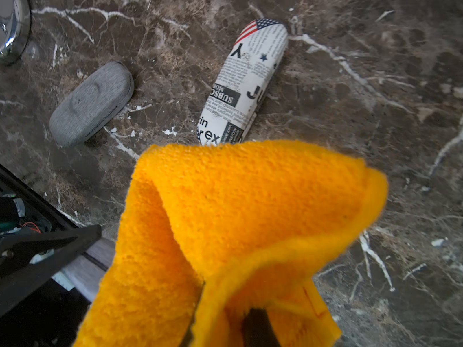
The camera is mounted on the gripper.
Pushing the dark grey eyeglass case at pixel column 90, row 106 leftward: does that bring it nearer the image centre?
No.
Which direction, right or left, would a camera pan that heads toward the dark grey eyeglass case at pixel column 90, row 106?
Left.
